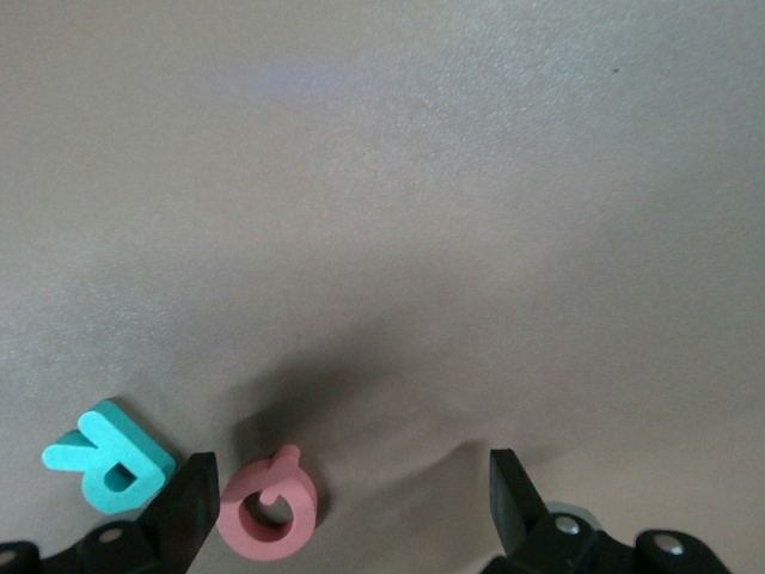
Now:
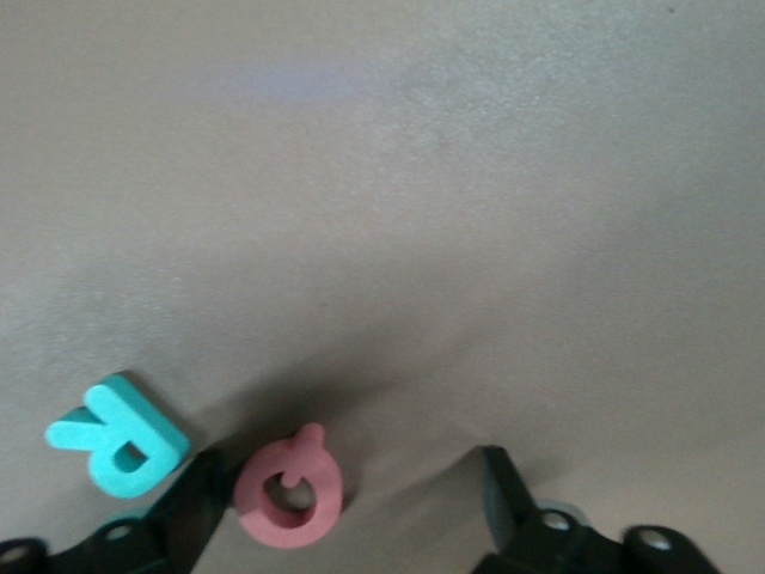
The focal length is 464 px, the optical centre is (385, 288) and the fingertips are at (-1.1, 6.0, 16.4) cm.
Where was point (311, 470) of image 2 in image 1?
[287, 489]
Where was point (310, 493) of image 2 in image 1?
[287, 509]
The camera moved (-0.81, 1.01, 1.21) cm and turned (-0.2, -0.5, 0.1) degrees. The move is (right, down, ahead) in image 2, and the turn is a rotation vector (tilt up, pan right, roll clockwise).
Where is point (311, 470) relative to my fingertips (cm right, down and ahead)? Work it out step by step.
In image 1: (287, 489)
Lens distortion: small
Corrected for the turn = (287, 489) rotated by (0.2, 0.5, -0.1) degrees = (292, 487)
Disparity in x = 292 - 311 = -19 px
Pixels from centre = 292 - 385 = -93 px
Depth = (focal length × move right - pixels from centre × move ahead) / disparity = (464 × (-0.81) - (-93) × 1.21) / (-19) = (-375.84 - (-112.53)) / (-19) = -263.31 / (-19) = 13.9 cm
Right of the camera = (x - centre x) × depth / focal length = (311 - 385) × 13.9 / 464 = -2.2 cm
Down from the camera = (y - centre y) × depth / focal length = (470 - 288) × 13.9 / 464 = 5.5 cm
From the fingertips = (right, down, depth) - fingertips = (-2.2, 5.5, 13.9) - (-1.1, 6.0, 16.4) = (-1.1, -0.5, -2.5) cm
Between the fingers? yes
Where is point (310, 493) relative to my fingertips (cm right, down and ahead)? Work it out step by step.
In image 1: (287, 509)
Lens distortion: small
Corrected for the turn = (287, 509) rotated by (0.2, 0.5, -0.1) degrees = (292, 507)
Disparity in x = 292 - 310 = -18 px
Pixels from centre = 292 - 385 = -93 px
Depth = (focal length × move right - pixels from centre × move ahead) / disparity = (464 × (-0.81) - (-93) × 1.21) / (-18) = (-375.84 - (-112.53)) / (-18) = -263.31 / (-18) = 14.6 cm
Right of the camera = (x - centre x) × depth / focal length = (310 - 385) × 14.6 / 464 = -2.4 cm
Down from the camera = (y - centre y) × depth / focal length = (493 - 288) × 14.6 / 464 = 6.5 cm
From the fingertips = (right, down, depth) - fingertips = (-2.4, 6.5, 14.6) - (-1.1, 6.0, 16.4) = (-1.3, 0.5, -1.8) cm
Between the fingers? yes
